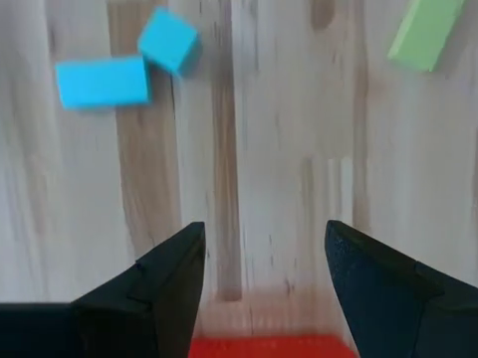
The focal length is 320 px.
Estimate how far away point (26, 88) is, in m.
0.233
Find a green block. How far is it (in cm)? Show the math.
Pixel: (426, 33)
Edges: (402, 20), (450, 40)
Span in the image = √((450 - 402)² + (40 - 20)²) = 52 px
True span ≈ 3.5 cm
Depth = focal length × true span / span in the image = 320 × 3.5 / 52 = 21.5 cm
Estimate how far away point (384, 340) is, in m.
0.072
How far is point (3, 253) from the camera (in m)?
0.249
